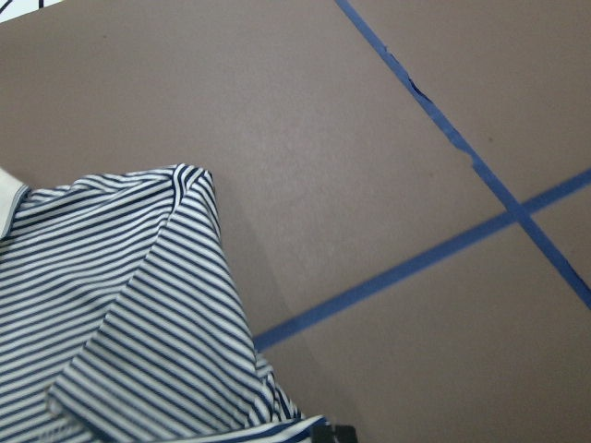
The surface at (x=191, y=173) is how far from the camera (metres)?
0.282
Checking: how far is the surface at (x=569, y=68) from the surface at (x=191, y=173) (metres)?
0.302
Which one is farther, camera-wise: the surface at (x=442, y=424) or the surface at (x=10, y=96)?
surface at (x=10, y=96)
What is the true 3D distance from the surface at (x=10, y=96) to the surface at (x=442, y=424) (metres)?
0.387
